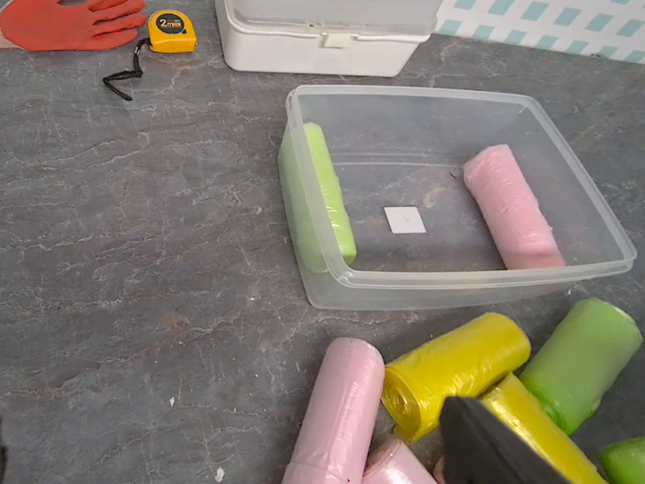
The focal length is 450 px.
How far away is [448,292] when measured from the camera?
0.403 m

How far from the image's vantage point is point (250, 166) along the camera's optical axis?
0.483 m

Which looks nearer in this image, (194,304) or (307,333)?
(194,304)

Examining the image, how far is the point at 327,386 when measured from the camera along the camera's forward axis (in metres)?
0.370

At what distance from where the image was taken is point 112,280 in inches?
14.62

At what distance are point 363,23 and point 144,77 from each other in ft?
0.890

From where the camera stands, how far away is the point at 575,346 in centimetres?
47.6

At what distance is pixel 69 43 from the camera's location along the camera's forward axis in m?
0.455

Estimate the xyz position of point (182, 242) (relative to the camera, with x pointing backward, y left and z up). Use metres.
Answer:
(-0.413, 0.134, -0.001)

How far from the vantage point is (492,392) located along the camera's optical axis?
1.358ft

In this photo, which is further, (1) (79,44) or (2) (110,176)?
(1) (79,44)

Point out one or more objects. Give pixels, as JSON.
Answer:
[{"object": "clear storage box", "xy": [461, 288]}]

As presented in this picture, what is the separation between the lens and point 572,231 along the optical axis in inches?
20.36

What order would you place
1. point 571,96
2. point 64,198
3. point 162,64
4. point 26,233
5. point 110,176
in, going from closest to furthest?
1. point 26,233
2. point 64,198
3. point 110,176
4. point 162,64
5. point 571,96

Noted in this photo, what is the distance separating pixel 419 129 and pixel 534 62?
0.361 m

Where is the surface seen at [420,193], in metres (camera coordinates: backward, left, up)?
(-0.548, -0.106, 0.056)

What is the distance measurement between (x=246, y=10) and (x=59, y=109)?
0.234m

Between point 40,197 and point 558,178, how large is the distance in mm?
527
